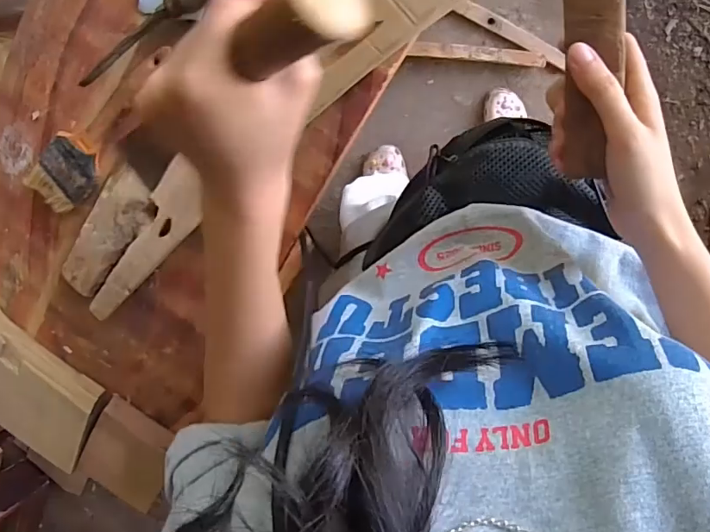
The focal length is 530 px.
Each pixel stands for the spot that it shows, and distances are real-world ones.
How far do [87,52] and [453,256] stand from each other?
33.8 centimetres

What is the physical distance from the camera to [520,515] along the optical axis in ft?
0.608

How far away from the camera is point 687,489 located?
0.156 m

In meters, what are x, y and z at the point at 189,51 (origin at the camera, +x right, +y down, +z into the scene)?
(-0.067, -0.088, 0.195)

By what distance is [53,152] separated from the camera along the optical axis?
1.276 feet

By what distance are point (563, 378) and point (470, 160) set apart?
0.207 meters

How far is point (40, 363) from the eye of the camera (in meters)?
0.443

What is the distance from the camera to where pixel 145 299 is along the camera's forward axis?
44.2 centimetres

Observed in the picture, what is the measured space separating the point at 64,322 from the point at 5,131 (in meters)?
0.195

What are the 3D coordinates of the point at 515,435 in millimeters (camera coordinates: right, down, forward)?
(69, 73, 212)

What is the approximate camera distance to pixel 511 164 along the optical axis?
0.367 meters

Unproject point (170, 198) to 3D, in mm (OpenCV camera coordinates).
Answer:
(-141, -53, 385)

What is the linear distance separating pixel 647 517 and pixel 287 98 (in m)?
0.229

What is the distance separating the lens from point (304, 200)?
396mm

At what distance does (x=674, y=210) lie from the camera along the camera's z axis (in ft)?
0.836

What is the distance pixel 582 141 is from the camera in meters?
0.273
